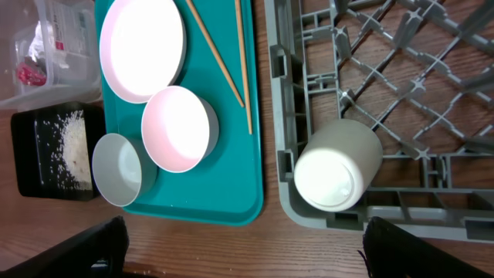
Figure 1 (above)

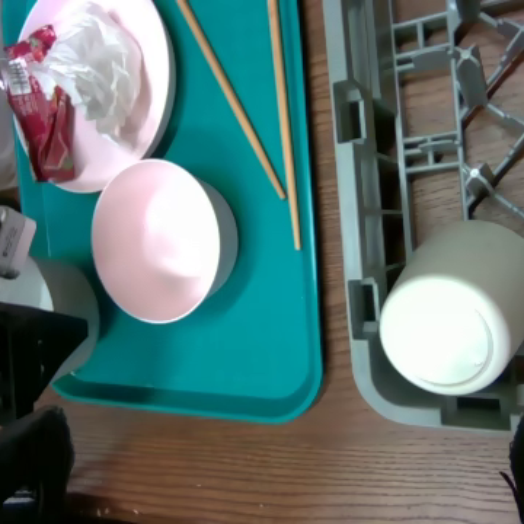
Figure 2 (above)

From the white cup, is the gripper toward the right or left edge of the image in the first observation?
right
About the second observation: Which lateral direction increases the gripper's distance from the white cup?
left
